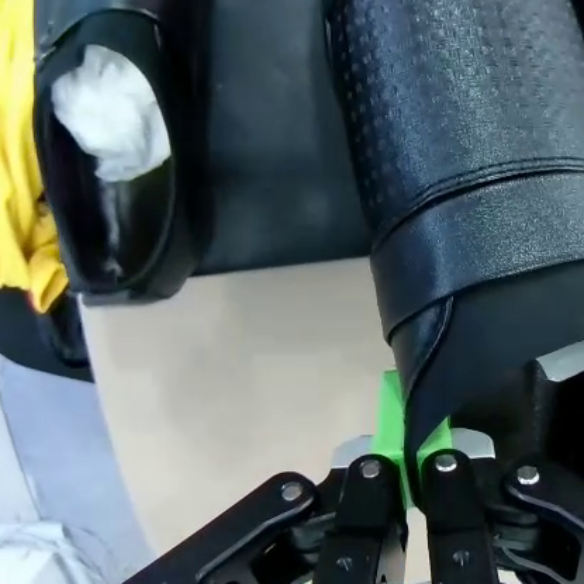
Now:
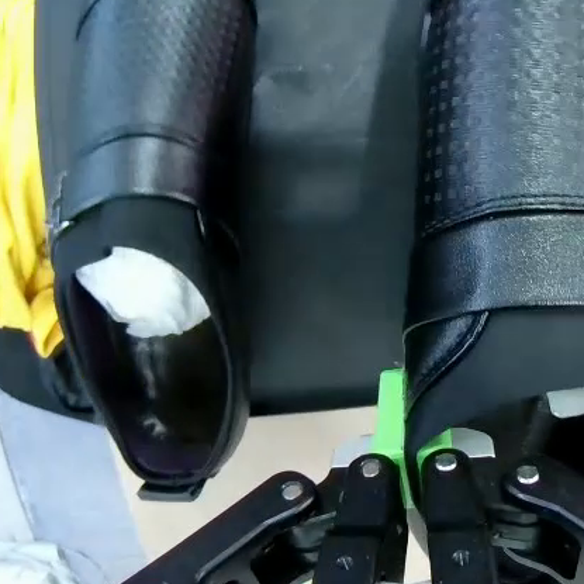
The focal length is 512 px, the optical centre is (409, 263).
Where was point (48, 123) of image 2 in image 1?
[43, 19]
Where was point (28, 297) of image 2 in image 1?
[27, 254]
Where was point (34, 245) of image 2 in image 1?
[31, 198]
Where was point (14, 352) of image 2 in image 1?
[13, 313]
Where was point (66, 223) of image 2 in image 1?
[49, 55]
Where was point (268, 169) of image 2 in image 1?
[228, 41]
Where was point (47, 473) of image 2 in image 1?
[50, 449]
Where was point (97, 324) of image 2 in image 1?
[69, 163]
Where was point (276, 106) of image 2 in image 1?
out of view
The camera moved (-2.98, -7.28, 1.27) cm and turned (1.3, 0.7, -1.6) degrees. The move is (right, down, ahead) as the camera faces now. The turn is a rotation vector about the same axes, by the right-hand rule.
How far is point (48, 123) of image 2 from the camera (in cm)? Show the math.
Same point in image 1: (43, 19)
Lens distortion: too large to triangulate
Depth ≈ 20.6 cm
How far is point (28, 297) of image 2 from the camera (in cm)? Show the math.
Same point in image 1: (27, 254)
Lens distortion: too large to triangulate
Depth ≈ 65.3 cm
